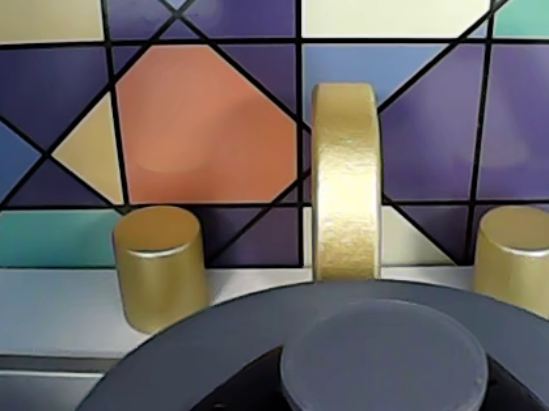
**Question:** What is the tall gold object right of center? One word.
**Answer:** Faucet

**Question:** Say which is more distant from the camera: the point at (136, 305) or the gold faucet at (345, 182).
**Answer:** point at (136, 305)

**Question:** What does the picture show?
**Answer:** A gold faucet and gold handles stand on a pale ledge before a colorful tiled wall, with a dark gray rounded object in front.

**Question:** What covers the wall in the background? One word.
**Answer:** Tiles

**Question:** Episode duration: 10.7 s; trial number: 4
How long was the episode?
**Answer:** 10.7 s

